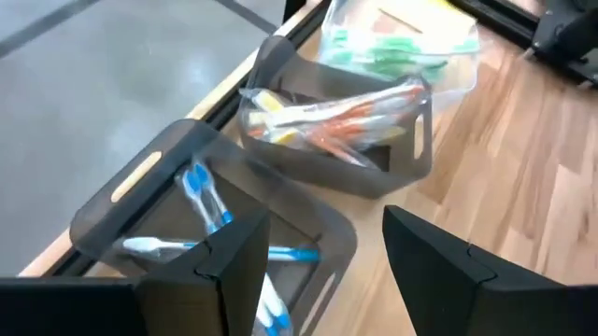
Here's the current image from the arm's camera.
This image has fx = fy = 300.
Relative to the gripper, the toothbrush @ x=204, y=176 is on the left.
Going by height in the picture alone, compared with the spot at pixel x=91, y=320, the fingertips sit higher.
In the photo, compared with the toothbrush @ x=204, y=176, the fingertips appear lower.
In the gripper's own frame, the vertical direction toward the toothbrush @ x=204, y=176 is down.
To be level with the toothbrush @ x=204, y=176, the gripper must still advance 19.4 cm.
